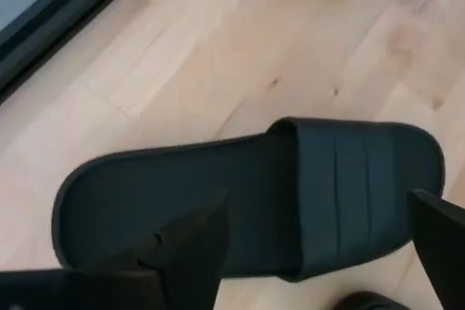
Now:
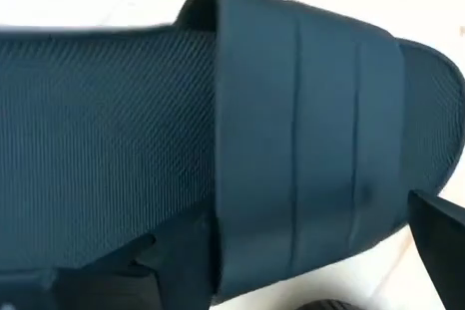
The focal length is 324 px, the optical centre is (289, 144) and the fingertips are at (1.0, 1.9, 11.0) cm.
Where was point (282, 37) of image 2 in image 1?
[329, 142]
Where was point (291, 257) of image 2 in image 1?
[338, 251]
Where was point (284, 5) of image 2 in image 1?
[328, 125]
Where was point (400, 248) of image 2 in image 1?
[410, 255]
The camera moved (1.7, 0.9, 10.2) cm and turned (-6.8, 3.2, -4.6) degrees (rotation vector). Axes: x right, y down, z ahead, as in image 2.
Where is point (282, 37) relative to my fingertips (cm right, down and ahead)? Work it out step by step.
Same point in image 1: (329, 142)
Lens distortion: small
Corrected for the turn = (329, 142) rotated by (6.8, -3.2, 4.6) degrees = (313, 106)
Shift in y = 106 - 37 = 69 px
Pixels from centre = 106 - 144 = -38 px
Depth = (focal length × move down - pixels from centre × move ahead) / shift = (324 × 0.9 - (-38) × 10.2) / 69 = (291.6 - (-387.6)) / 69 = 679.2 / 69 = 9.8 cm
Right of the camera = (x - centre x) × depth / focal length = (282 - 289) × 9.8 / 324 = -0.2 cm
Down from the camera = (y - centre y) × depth / focal length = (37 - 144) × 9.8 / 324 = -3.2 cm
From the fingertips = (right, down, depth) - fingertips = (-0.2, -3.2, 9.8) - (1.0, 1.9, 11.0) = (-1.2, -5.1, -1.2) cm
Between the fingers? no
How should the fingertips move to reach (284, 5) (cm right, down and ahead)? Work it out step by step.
Same point in image 1: (328, 125)
Lens distortion: small
Corrected for the turn = (328, 125) rotated by (6.8, -3.2, 4.6) degrees = (313, 89)
Shift in y = 89 - 5 = 84 px
Pixels from centre = 89 - 144 = -55 px
Depth = (focal length × move down - pixels from centre × move ahead) / shift = (324 × 0.9 - (-55) × 10.2) / 84 = (291.6 - (-561)) / 84 = 852.6 / 84 = 10.2 cm
Right of the camera = (x - centre x) × depth / focal length = (284 - 289) × 10.2 / 324 = -0.2 cm
Down from the camera = (y - centre y) × depth / focal length = (5 - 144) × 10.2 / 324 = -4.4 cm
From the fingertips = (right, down, depth) - fingertips = (-0.2, -4.4, 10.2) - (1.0, 1.9, 11.0) = (-1.2, -6.3, -0.8) cm
Between the fingers? no
